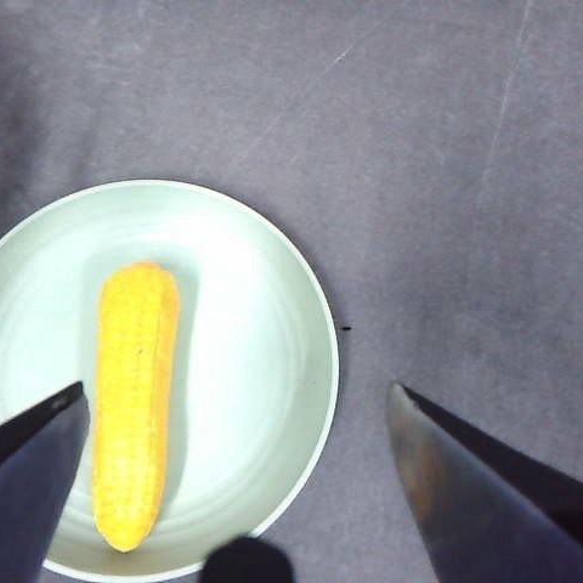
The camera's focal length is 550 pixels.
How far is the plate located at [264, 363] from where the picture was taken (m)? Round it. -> 0.30 metres
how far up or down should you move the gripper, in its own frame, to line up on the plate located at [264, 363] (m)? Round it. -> 0.07 metres down
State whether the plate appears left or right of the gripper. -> right
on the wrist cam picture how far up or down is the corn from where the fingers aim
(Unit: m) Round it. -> 0.07 metres down
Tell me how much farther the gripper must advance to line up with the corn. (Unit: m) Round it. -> 0.10 metres
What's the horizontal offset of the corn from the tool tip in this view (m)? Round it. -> 0.05 metres to the left
